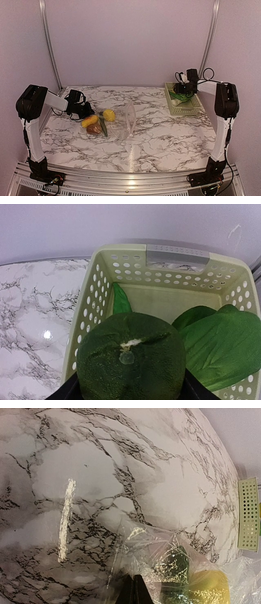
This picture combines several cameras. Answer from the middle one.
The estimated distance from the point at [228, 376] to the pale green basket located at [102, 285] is 188 mm.
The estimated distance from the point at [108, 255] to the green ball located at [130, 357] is 140 mm.
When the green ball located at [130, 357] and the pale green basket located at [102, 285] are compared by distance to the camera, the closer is the green ball.
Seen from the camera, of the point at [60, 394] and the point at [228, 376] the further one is the point at [228, 376].
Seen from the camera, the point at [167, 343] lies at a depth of 68 mm.
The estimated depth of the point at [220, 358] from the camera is 108 mm.
